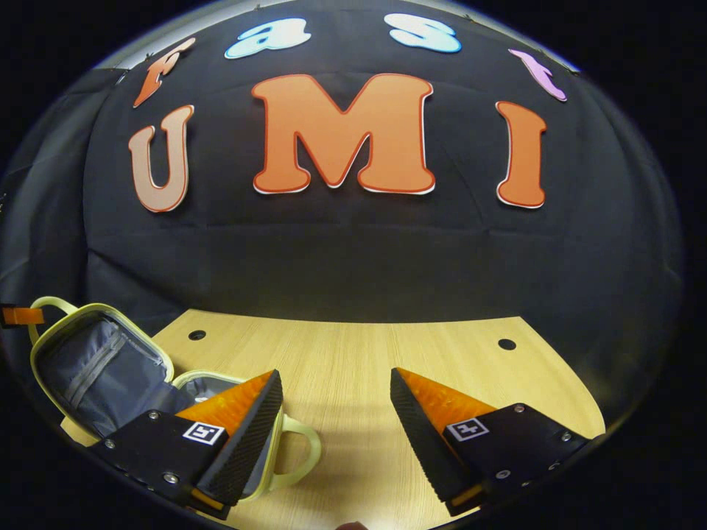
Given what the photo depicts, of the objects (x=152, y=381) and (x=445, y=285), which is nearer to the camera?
(x=152, y=381)

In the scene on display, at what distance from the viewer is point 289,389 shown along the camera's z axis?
377 mm

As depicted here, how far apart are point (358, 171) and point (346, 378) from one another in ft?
1.480

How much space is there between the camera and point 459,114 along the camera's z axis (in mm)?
347

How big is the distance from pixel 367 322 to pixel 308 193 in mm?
382

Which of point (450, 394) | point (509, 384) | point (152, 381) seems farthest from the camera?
point (509, 384)

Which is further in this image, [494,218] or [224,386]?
[494,218]

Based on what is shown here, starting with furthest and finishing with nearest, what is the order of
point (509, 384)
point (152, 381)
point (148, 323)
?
point (148, 323) > point (509, 384) > point (152, 381)

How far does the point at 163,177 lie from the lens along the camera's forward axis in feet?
1.282

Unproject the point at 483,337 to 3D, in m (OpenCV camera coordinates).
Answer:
(0.347, 0.210, 0.526)

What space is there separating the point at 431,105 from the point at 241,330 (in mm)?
736

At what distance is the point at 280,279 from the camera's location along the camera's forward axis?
20.96 inches

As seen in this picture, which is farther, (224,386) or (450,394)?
(224,386)

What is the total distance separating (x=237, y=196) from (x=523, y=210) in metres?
0.640

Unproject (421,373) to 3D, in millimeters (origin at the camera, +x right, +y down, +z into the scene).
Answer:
(146, 251, 425)

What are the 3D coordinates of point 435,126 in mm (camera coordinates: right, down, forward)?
(166, -304, 362)

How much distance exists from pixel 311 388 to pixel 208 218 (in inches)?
18.43

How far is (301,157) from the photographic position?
0.394 metres

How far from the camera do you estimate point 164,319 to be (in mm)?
523

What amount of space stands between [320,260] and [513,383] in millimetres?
535

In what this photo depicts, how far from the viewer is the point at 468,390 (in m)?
0.364

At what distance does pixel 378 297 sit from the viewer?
0.553m

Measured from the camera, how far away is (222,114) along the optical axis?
34.7 centimetres
